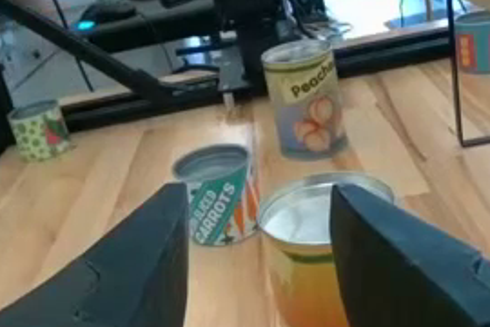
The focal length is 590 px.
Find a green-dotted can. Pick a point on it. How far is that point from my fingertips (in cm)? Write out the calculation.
Where the fingertips would meet: pixel (271, 205), depth ≈ 10.9 cm
Green-dotted can: pixel (37, 118), depth ≈ 70.1 cm
Forward = object depth − fingertip depth = 70.1 − 10.9 = 59.2 cm
Right of the fingertips ≈ -22.0 cm
Down from the fingertips ≈ -0.2 cm
Total distance = √(forward² + right² + down²) = √(59.2² + (-22.0)² + (-0.2)²) = 63.2 cm
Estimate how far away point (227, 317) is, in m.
0.373
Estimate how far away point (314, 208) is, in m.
0.282
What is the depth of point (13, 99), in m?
0.816
